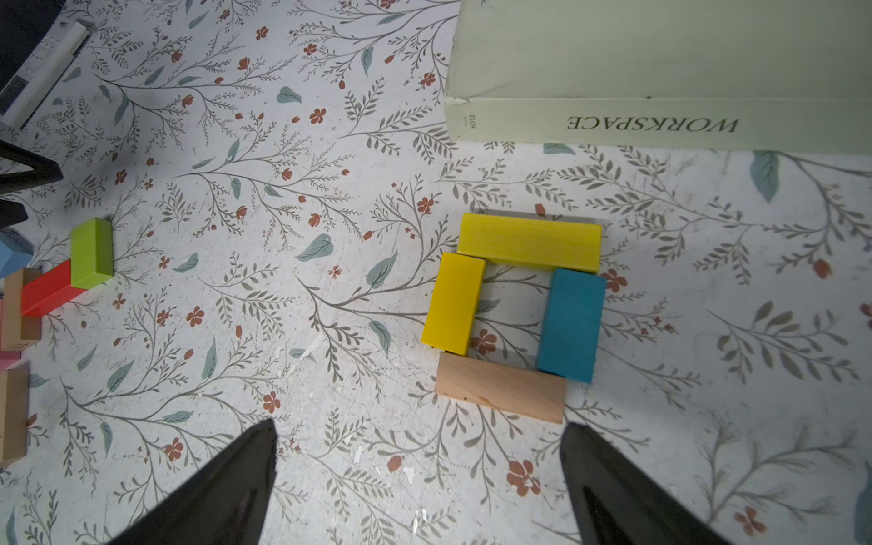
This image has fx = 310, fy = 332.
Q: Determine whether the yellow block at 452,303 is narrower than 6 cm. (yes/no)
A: yes
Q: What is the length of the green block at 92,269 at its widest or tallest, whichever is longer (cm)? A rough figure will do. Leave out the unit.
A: 6
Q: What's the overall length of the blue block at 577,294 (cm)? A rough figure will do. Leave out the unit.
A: 6
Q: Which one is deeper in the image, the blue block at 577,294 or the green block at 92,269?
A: green block
